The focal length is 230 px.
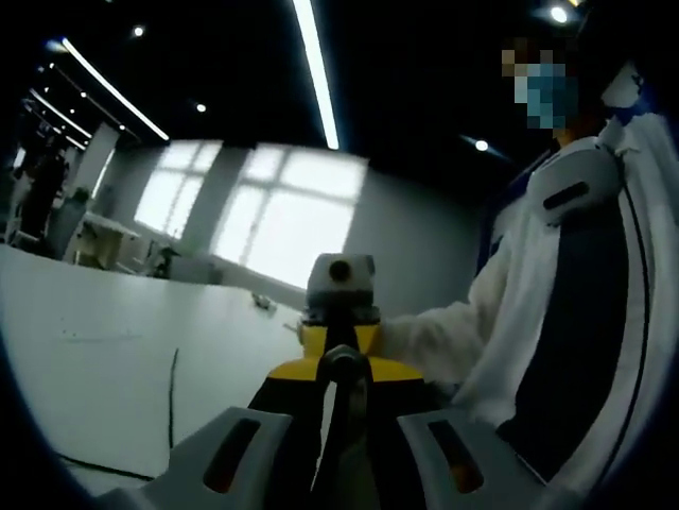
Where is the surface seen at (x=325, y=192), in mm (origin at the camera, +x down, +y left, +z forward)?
(-783, 221, 2691)

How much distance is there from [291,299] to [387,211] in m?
1.523

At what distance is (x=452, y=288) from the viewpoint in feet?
7.884

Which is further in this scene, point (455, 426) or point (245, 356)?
point (245, 356)

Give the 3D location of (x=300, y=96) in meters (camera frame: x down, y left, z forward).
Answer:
(-1.903, 0.503, 2.148)

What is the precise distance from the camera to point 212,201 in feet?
9.024

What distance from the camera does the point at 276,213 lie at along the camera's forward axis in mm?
2693

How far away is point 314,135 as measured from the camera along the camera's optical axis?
2.782 metres

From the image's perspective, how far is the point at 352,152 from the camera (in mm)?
2765

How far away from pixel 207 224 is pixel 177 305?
230.9 cm

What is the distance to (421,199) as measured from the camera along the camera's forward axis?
8.530 ft

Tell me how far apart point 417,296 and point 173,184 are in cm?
411.6

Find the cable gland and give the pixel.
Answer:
(345,364)

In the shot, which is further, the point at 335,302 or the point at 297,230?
the point at 297,230

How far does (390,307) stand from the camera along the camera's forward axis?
7.939 feet

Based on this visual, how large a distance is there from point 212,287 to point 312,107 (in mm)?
2293

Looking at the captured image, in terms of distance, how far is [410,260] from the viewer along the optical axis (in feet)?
8.184
